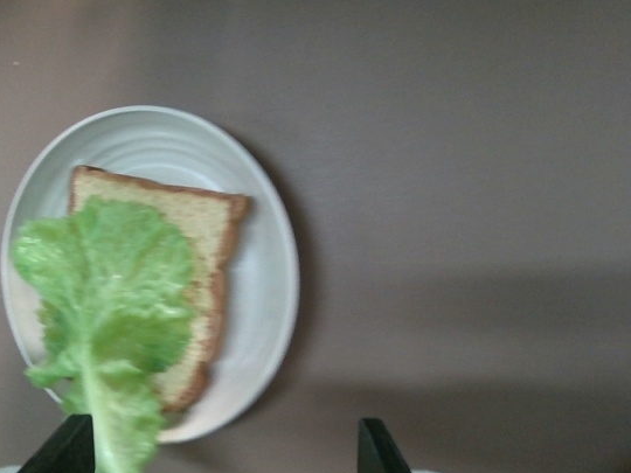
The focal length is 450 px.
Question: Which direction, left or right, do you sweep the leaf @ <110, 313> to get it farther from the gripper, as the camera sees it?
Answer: left

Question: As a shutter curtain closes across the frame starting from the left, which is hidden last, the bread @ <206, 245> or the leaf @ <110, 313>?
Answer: the bread

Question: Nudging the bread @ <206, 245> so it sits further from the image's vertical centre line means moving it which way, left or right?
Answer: left

